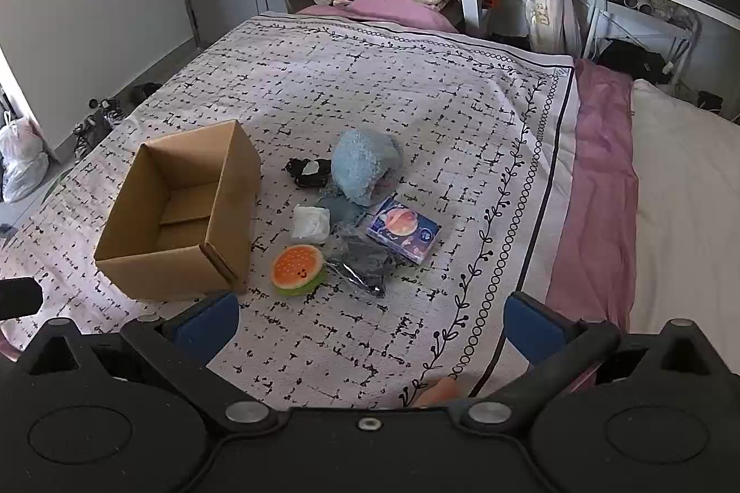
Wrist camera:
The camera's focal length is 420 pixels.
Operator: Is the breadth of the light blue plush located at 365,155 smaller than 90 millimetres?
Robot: yes
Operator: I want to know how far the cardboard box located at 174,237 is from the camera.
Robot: 490 millimetres
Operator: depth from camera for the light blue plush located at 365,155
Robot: 455 millimetres
